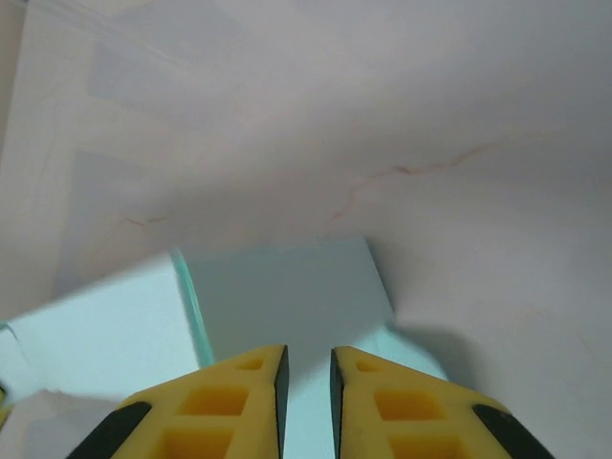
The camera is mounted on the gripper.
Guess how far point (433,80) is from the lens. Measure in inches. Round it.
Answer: 7
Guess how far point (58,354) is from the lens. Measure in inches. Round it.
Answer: 6
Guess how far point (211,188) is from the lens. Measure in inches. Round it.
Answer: 10
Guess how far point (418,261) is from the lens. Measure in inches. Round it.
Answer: 6
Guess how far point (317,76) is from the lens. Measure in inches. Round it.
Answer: 8
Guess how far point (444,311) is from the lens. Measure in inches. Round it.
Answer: 6
